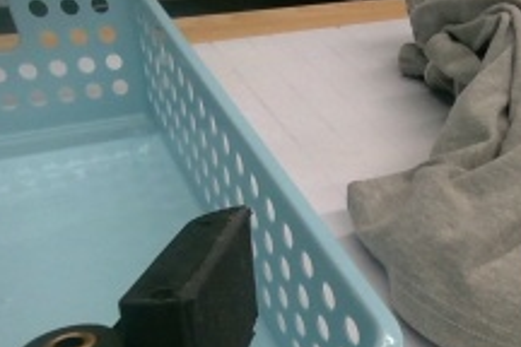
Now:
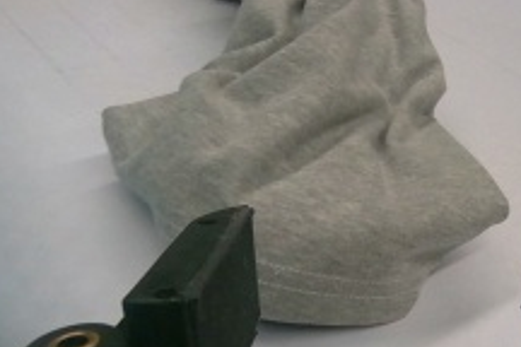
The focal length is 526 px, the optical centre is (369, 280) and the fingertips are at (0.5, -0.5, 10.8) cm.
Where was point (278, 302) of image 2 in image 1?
out of view
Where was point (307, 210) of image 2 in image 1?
[520, 285]
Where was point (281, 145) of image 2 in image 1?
[502, 234]
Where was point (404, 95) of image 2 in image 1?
out of view
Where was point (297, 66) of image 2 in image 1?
[514, 171]
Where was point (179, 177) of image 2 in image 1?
[423, 249]
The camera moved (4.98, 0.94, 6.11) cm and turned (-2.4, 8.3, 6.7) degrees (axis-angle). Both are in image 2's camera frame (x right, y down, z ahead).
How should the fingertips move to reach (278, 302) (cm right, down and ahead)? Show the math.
Match in image 1: out of view, so can't triangulate
Depth ≈ 16.7 cm
Right of the camera = (x − centre x) × depth / focal length = (278 − 369) × 16.7 / 526 = -2.9 cm
Down from the camera = (y − centre y) × depth / focal length = (302 − 280) × 16.7 / 526 = 0.7 cm
From the fingertips = (right, down, depth) − fingertips = (-2.9, 0.7, 16.7) − (0.5, -0.5, 10.8) = (-3.4, 1.2, 5.9) cm
If I closed now, would that point be between the fingertips? no
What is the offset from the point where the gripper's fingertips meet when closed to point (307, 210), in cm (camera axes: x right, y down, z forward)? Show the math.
Match in image 1: (520, 285)
Lens distortion: small
With the camera's turn undone = (520, 285) rotated by (2.4, -8.3, -6.7) degrees = (439, 250)
Shift in x = 439 − 307 = 132 px
Pixels from centre = 439 − 369 = 70 px
Depth = (focal length × move right − pixels from centre × move ahead) / shift = (526 × 4.98 − 70 × 6.11) / 132 = (2619.48 − 427.7) / 132 = 2191.78 / 132 = 16.6 cm
Right of the camera = (x − centre x) × depth / focal length = (307 − 369) × 16.6 / 526 = -2.0 cm
Down from the camera = (y − centre y) × depth / focal length = (210 − 280) × 16.6 / 526 = -2.2 cm
From the fingertips = (right, down, depth) − fingertips = (-2.0, -2.2, 16.6) − (0.5, -0.5, 10.8) = (-2.5, -1.7, 5.8) cm
If I closed now, would that point be between the fingertips? no
